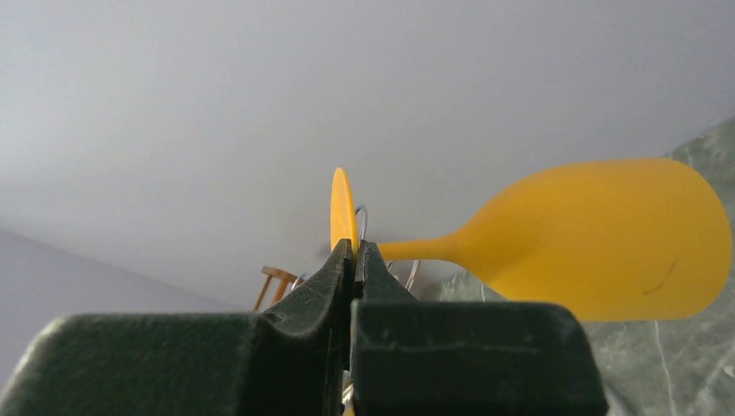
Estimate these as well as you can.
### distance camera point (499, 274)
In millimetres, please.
Looks like 166 millimetres.

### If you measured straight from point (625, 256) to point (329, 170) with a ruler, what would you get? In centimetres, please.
Around 44.0 centimetres, point to point.

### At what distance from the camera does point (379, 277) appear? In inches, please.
About 4.1 inches.

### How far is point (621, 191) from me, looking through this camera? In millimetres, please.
Roughly 160 millimetres from the viewpoint.

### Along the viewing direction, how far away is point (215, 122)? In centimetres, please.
Its depth is about 50.2 centimetres.

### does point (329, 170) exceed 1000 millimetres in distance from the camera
No

